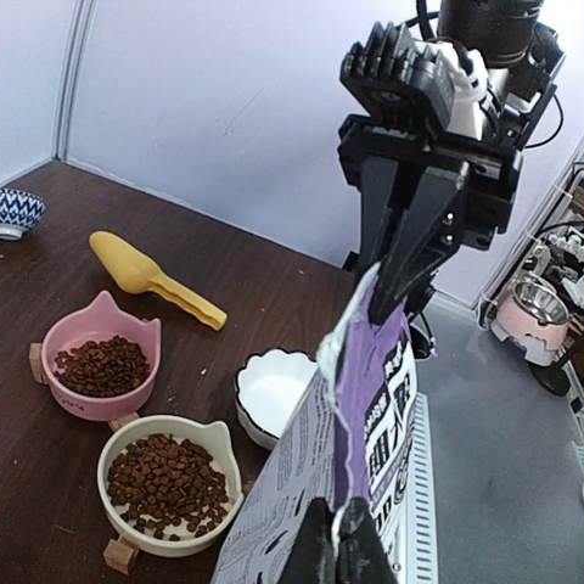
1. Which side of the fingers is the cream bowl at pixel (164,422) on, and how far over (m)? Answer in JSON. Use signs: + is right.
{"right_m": -0.161}
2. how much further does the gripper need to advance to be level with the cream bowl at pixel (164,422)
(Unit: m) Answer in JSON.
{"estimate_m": 0.210}
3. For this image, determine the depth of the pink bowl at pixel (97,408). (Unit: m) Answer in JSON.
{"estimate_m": 0.336}
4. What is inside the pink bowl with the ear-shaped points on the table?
Small brown pieces of kibble are in the pink bowl.
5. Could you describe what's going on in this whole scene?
Black robotic grippers are holding a purple and white printed bag beside a dark wooden tabletop. On the table are several bowls, two of them holding brown kibble, along with a yellow scoop. Pale panels stand behind the table, and a cluttered area is visible at the right.
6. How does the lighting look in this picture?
Bright and fairly even
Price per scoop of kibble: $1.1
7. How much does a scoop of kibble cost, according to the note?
A scoop of kibble costs $1.1.
